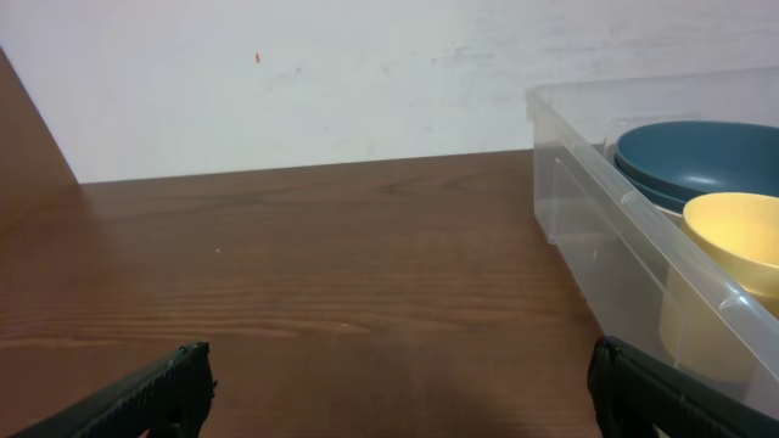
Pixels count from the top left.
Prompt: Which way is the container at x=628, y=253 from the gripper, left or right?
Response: right

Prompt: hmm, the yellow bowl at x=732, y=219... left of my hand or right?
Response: right

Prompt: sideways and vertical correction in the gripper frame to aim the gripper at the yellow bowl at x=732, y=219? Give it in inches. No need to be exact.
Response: right 8 inches, down 1 inch

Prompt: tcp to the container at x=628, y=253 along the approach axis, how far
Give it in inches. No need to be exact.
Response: 5 inches

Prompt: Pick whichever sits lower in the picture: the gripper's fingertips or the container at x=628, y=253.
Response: the gripper's fingertips

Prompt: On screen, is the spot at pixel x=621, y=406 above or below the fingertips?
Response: below

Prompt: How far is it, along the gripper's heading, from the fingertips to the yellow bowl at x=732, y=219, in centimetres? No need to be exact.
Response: 14 centimetres

